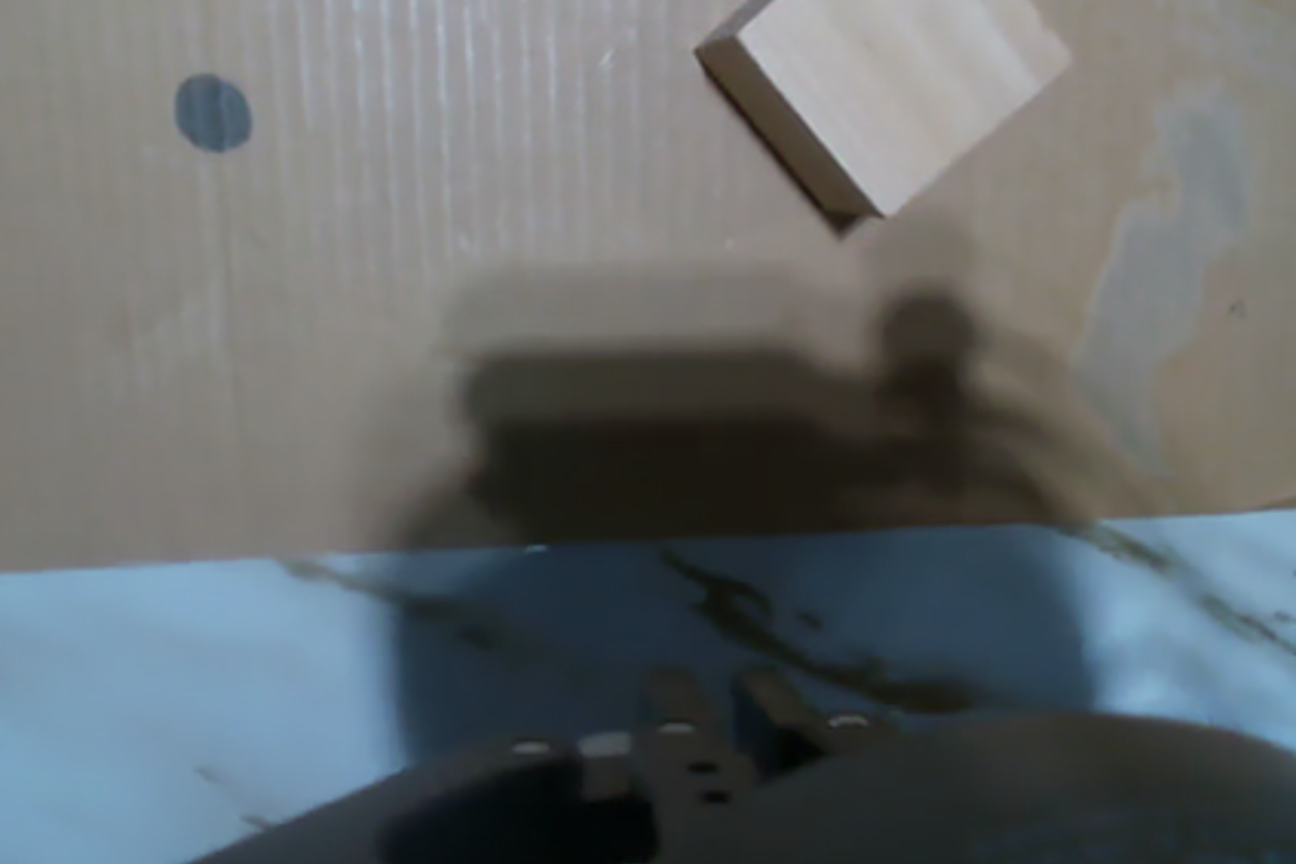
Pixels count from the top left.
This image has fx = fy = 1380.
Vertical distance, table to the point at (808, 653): 0 cm
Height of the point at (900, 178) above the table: 6 cm
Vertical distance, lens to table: 40 cm
